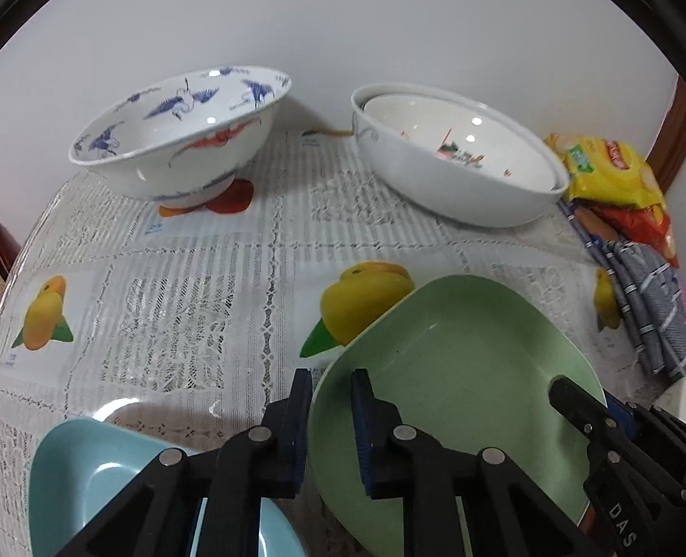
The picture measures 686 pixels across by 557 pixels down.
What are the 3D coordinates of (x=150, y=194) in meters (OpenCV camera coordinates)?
(-0.126, -0.059, 0.159)

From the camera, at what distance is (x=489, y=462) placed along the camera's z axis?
0.058m

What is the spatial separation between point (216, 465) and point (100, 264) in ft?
0.648

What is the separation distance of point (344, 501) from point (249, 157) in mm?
213

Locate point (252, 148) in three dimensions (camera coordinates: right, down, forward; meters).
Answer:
(-0.062, -0.092, 0.184)

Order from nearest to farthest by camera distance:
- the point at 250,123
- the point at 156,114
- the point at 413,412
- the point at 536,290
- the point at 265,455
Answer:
the point at 265,455, the point at 413,412, the point at 250,123, the point at 536,290, the point at 156,114

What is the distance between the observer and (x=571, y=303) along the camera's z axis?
0.189m

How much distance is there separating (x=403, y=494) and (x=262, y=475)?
3.8cm

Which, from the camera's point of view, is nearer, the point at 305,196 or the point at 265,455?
the point at 265,455

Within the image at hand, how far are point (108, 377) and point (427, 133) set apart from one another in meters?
0.344

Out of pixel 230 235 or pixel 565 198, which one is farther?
pixel 565 198

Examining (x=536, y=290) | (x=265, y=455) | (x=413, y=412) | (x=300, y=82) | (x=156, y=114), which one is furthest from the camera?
(x=300, y=82)

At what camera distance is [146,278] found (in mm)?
164

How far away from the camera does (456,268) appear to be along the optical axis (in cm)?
18.9

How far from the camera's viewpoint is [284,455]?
2.64 inches

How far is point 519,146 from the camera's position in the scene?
24.0 centimetres

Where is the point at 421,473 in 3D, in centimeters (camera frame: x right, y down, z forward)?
(2.0, 4.6, 5.7)

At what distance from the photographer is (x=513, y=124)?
24.5 centimetres

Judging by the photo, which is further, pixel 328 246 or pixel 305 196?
pixel 305 196

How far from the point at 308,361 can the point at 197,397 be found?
6.1 cm

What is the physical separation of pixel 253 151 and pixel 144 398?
0.175m

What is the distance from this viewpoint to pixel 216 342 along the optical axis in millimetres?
144

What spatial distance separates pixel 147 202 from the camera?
21.1 centimetres
